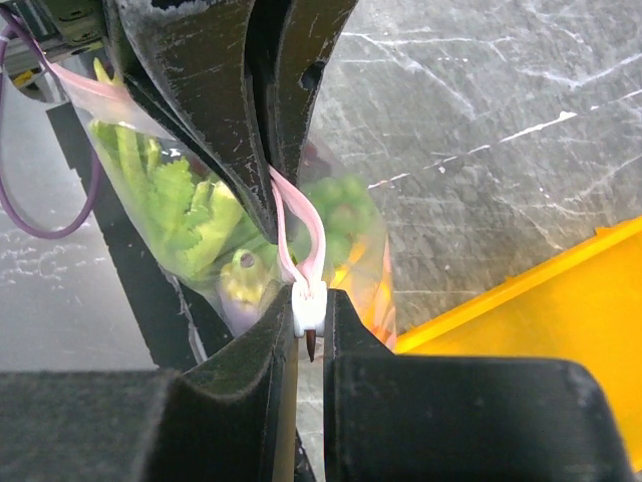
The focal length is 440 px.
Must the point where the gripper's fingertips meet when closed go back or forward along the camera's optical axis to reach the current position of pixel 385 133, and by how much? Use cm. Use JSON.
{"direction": "forward", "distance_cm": 33.6}

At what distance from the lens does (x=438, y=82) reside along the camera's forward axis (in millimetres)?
487

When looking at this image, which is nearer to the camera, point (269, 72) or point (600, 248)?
point (269, 72)

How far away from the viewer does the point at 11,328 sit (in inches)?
18.36

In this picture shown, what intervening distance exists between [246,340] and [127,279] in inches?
16.60

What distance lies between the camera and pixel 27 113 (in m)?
0.457

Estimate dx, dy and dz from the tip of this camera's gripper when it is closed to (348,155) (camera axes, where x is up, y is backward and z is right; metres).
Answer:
(0.114, -0.335, 0.032)

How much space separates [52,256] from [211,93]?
45.1 cm

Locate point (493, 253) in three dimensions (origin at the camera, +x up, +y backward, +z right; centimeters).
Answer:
(-1.4, -49.8, 20.0)

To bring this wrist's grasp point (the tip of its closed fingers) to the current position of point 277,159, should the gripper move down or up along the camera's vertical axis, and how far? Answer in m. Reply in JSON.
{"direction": "up", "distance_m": 0.044}

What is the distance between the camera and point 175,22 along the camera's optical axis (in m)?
0.076

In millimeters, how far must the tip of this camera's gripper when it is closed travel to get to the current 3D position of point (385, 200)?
353

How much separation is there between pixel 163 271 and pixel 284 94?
391 mm

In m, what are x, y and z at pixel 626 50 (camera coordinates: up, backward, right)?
(0.226, -0.500, 0.364)

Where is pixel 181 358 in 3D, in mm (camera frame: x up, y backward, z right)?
(-127, -476, -151)

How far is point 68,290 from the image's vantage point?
46.8cm

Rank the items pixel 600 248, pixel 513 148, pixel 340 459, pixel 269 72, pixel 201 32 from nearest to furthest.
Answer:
1. pixel 340 459
2. pixel 201 32
3. pixel 269 72
4. pixel 600 248
5. pixel 513 148

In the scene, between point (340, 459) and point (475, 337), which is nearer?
point (340, 459)

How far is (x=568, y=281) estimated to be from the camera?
1.651ft

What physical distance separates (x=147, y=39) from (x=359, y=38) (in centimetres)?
45.0

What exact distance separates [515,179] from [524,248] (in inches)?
3.21

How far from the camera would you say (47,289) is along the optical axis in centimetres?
46.7

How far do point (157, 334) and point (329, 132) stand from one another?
0.947ft

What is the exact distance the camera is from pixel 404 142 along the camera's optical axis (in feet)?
1.599

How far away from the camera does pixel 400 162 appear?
0.488 m

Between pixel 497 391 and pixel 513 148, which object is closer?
pixel 497 391

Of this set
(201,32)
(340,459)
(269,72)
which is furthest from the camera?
(269,72)
